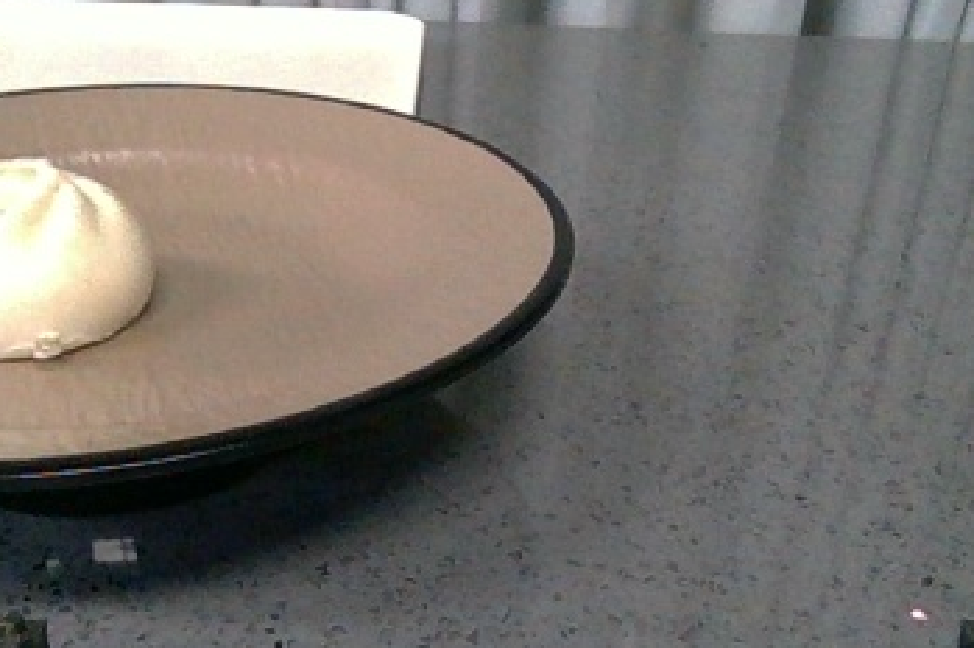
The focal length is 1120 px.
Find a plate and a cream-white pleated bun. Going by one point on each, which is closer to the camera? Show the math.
Plate: pixel (353, 249), depth ≈ 30.2 cm
Cream-white pleated bun: pixel (26, 263), depth ≈ 24.0 cm
Depths: 24.0 < 30.2
Closer: cream-white pleated bun
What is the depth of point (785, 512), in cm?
24.9
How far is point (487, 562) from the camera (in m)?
0.23
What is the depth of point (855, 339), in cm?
32.6
